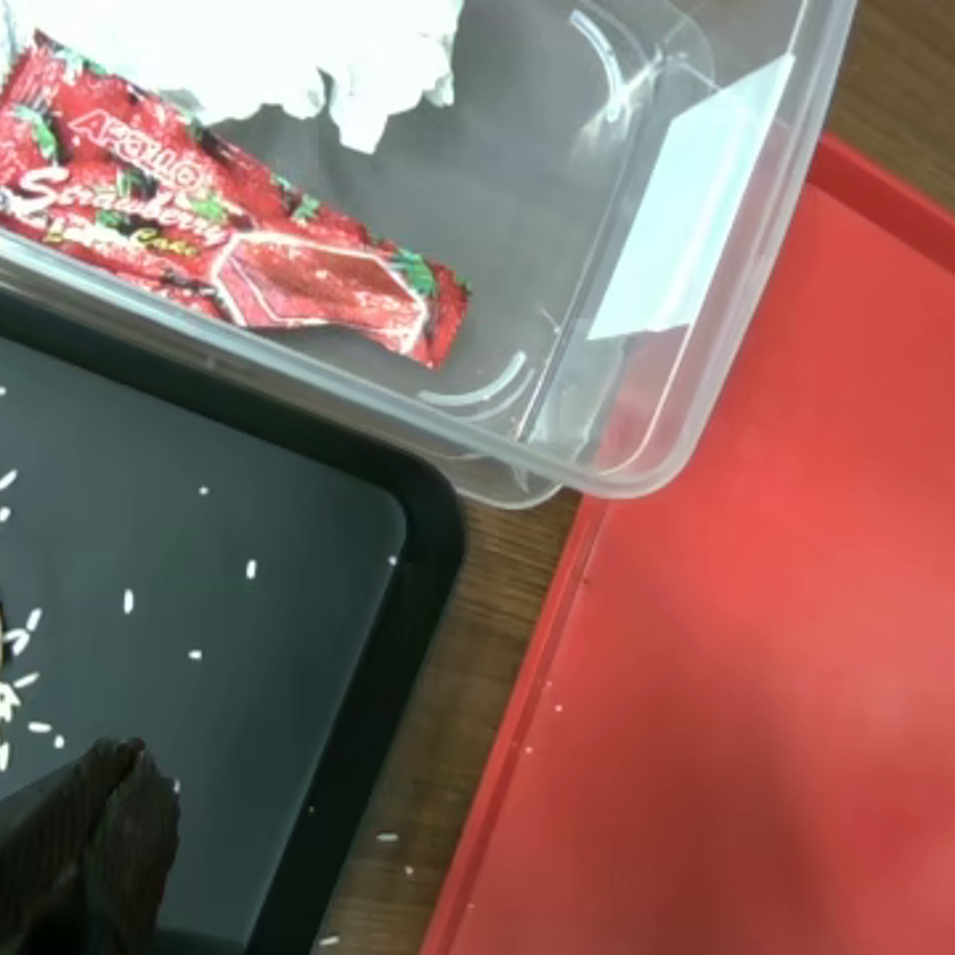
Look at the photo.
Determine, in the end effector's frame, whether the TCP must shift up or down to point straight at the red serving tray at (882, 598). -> down
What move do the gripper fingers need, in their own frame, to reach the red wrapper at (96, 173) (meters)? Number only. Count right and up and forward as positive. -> [-0.134, 0.045, 0.177]
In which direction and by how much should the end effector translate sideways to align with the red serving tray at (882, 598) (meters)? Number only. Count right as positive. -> 0.122
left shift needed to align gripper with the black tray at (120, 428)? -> Yep.
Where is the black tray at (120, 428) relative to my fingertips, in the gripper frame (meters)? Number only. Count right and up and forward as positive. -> [-0.133, -0.023, 0.157]
